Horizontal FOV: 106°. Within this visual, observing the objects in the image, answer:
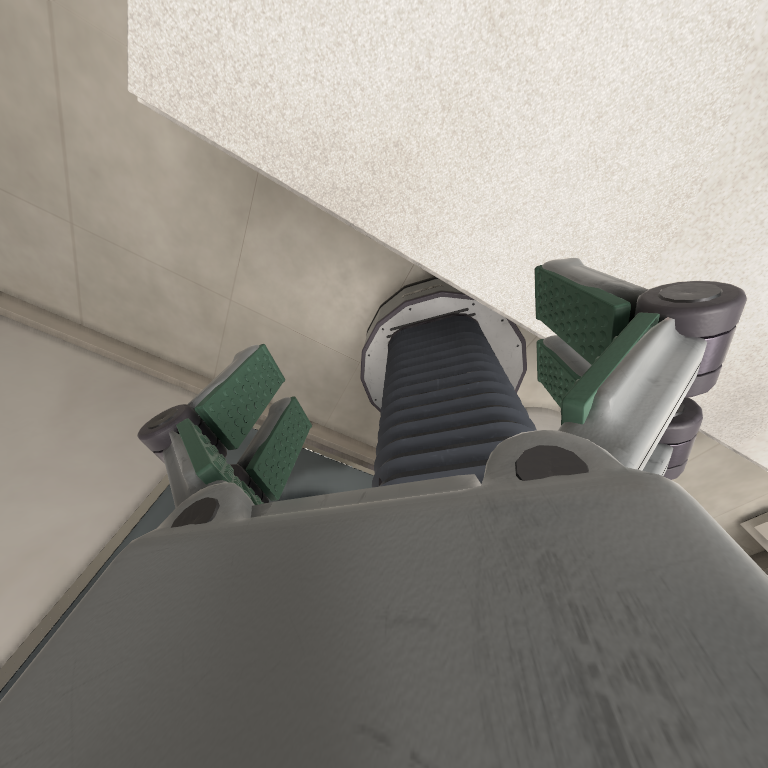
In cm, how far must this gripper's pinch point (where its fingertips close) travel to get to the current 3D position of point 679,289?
8.8

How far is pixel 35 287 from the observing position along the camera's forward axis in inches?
48.27

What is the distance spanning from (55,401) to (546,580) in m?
1.620

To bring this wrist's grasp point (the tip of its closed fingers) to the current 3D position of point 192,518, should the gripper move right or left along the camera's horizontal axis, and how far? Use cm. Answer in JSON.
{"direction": "left", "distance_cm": 4.1}

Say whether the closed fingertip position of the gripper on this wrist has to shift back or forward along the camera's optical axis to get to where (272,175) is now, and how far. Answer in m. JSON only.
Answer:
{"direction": "forward", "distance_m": 0.192}

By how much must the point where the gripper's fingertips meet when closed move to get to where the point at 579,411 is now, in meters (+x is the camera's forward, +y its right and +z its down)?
(-0.083, 0.023, 0.015)

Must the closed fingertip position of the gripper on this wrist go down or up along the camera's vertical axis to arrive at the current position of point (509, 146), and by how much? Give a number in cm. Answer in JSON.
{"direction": "up", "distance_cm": 23.4}

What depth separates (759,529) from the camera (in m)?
1.652

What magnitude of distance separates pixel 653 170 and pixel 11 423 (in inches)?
66.89

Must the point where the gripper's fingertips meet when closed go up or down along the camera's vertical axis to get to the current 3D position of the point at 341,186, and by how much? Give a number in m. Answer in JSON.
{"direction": "up", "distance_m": 0.212}

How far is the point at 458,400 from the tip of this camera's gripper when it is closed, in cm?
44.5

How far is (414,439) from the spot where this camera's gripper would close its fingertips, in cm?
39.0

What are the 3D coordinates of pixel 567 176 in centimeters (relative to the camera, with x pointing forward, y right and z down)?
(30.4, 19.5, -22.1)

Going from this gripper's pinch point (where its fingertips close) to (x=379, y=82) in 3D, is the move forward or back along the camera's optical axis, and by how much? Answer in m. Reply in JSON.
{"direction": "forward", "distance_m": 0.146}

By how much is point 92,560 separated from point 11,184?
132.3cm

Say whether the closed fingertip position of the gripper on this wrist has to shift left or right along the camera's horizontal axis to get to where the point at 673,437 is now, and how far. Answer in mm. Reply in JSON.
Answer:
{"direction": "right", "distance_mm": 63}

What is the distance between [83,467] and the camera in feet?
3.152

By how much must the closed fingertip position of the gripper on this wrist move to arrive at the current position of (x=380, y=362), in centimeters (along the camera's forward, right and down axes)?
(89.3, -2.1, -6.7)

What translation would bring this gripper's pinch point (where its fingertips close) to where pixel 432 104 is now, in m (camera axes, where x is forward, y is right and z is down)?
(0.152, 0.040, -0.264)

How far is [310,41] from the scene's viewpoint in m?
0.262
